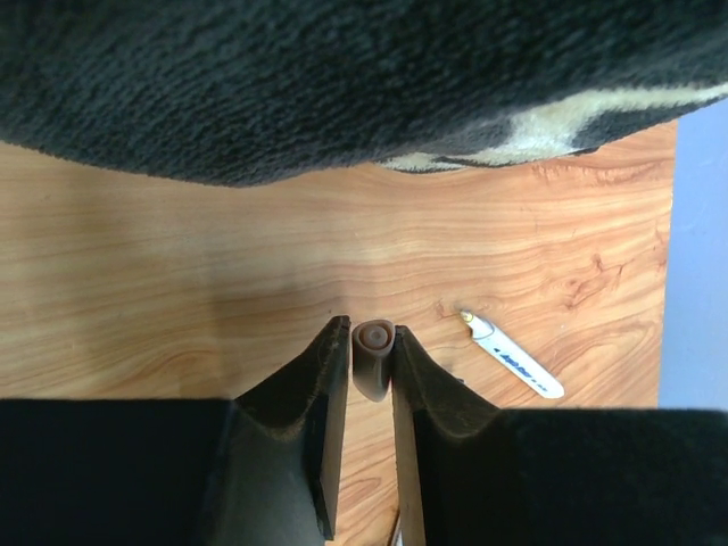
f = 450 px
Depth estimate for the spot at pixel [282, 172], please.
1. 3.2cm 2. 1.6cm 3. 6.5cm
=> 3
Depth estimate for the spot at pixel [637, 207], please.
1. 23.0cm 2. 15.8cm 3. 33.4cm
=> 3
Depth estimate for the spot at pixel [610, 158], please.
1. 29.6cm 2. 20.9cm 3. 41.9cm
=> 1
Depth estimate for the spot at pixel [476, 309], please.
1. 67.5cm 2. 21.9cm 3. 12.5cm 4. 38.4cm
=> 2
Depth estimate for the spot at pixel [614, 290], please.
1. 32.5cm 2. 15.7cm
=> 1
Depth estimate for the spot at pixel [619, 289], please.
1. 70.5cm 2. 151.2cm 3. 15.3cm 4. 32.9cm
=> 4
